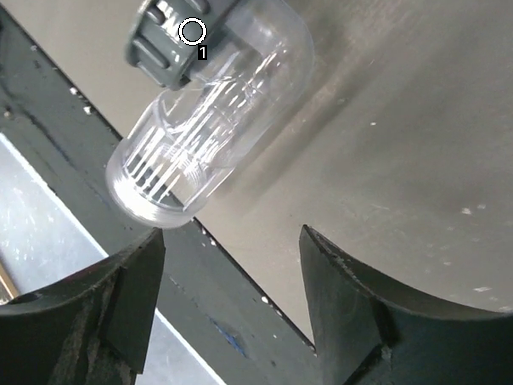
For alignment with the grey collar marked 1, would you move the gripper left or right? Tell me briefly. left
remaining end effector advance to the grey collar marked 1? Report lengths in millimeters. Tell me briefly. Something like 26 millimetres.
